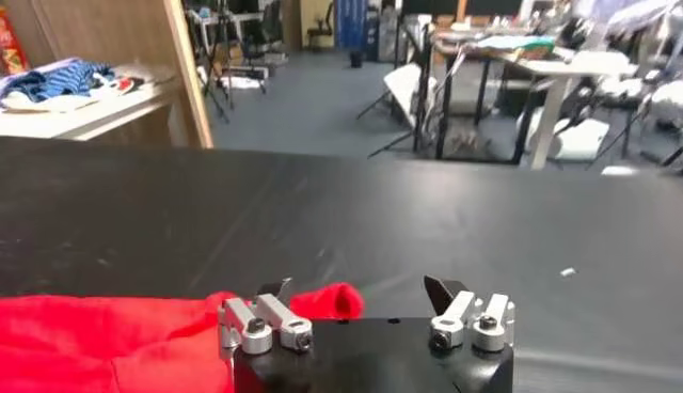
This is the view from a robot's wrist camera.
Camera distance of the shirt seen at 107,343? About 25.3 centimetres.
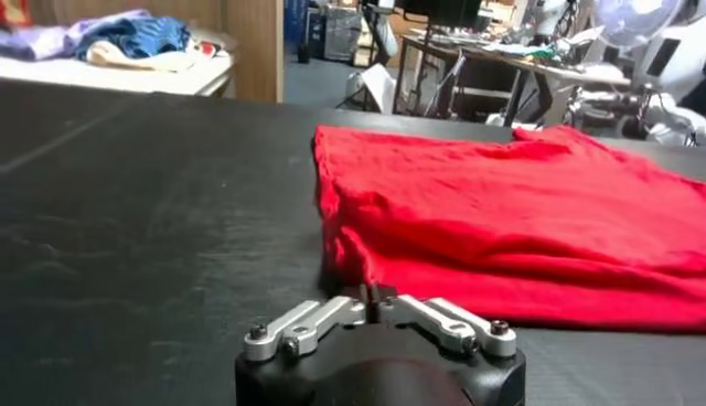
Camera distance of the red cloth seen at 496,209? About 34.9 centimetres.
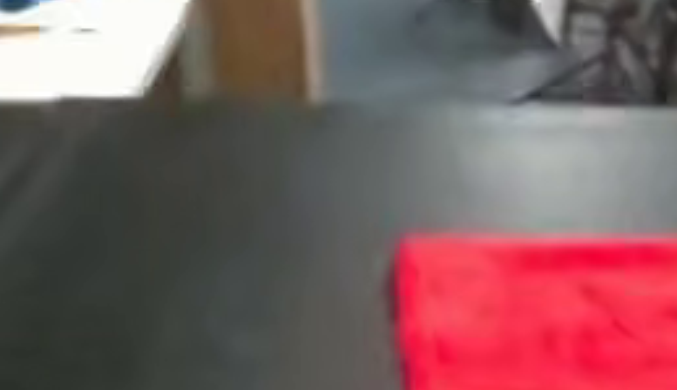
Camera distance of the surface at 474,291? About 43.4 centimetres.
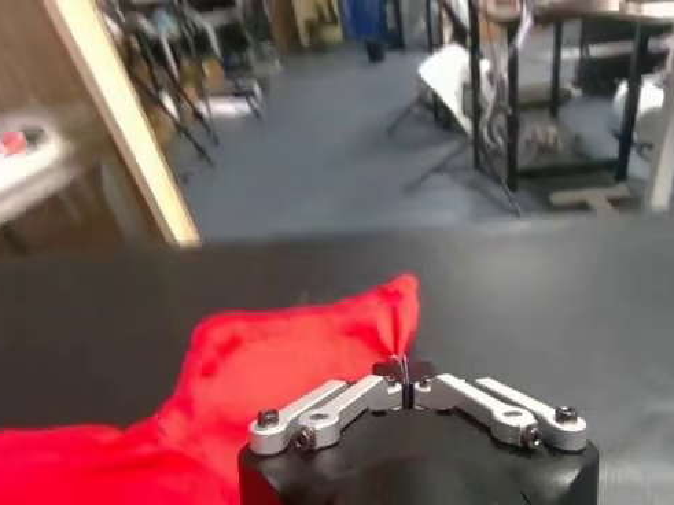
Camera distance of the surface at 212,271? About 41.5 centimetres.
